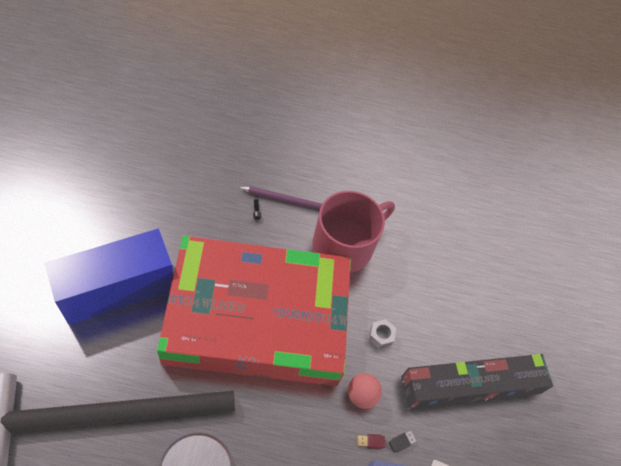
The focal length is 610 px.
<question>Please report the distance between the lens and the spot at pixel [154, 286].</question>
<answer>roughly 79.7 cm</answer>
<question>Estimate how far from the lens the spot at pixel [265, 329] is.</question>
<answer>roughly 75.7 cm</answer>
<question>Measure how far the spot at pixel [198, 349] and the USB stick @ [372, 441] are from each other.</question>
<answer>roughly 24.1 cm</answer>
